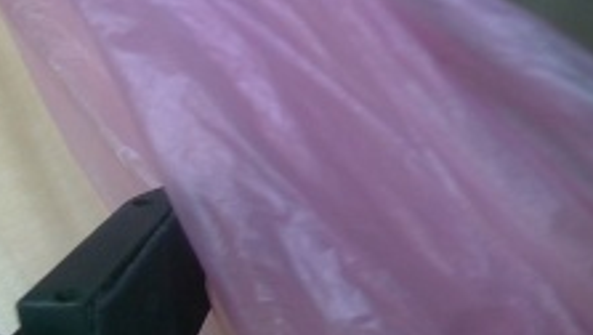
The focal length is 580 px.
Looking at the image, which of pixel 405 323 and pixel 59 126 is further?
pixel 59 126

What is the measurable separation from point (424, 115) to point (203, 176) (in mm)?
42

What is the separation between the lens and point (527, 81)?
0.114 meters

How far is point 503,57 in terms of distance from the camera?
0.118 meters

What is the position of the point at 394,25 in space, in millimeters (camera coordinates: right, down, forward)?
(22, -31, 126)

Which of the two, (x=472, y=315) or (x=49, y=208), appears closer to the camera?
(x=472, y=315)

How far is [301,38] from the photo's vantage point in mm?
124

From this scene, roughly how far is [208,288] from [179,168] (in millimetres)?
22

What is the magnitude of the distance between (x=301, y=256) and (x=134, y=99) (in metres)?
0.045

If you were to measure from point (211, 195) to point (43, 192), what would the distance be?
5.0 cm

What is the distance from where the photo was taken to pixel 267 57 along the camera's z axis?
0.396ft

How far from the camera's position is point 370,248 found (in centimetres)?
9.5

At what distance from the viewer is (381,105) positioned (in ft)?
0.364

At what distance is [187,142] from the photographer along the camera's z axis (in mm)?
106

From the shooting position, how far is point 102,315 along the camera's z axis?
0.064 metres

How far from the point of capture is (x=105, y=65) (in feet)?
0.405

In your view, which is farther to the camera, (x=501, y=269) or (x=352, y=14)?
(x=352, y=14)

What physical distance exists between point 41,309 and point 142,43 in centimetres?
7.2

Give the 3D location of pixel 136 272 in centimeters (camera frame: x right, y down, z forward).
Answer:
(-1.9, 1.3, 7.2)

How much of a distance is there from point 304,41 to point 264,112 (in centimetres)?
2.2

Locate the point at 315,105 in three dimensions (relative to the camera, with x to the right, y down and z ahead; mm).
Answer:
(4, -12, 112)
